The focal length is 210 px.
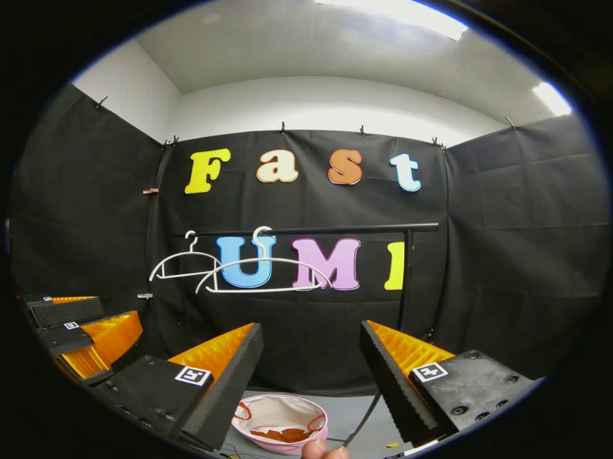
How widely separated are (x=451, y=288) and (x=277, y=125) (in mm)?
1712

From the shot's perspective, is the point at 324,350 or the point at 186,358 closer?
the point at 186,358

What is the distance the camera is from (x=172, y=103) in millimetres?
1338

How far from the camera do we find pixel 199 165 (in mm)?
1063

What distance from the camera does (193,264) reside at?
0.99 m

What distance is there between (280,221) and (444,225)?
38.21 inches

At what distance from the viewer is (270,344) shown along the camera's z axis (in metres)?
0.95

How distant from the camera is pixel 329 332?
0.96 meters

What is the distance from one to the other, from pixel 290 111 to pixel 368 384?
2.43 metres

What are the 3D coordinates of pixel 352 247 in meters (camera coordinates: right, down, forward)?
(0.234, 0.105, 1.023)

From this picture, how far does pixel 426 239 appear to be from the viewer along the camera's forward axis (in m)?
1.02

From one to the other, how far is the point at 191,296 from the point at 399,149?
164.3 cm

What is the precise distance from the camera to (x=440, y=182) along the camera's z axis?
109.2 centimetres

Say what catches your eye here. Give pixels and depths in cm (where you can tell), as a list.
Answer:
- dark cable (366, 416)
- rail (313, 230): 46.4 cm
- orange clothes (281, 435)

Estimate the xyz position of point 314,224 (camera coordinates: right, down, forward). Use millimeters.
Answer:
(42, -32, 1058)

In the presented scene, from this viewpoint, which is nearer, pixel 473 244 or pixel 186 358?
pixel 186 358

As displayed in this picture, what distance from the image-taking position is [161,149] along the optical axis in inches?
40.45

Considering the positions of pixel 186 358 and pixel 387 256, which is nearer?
pixel 186 358
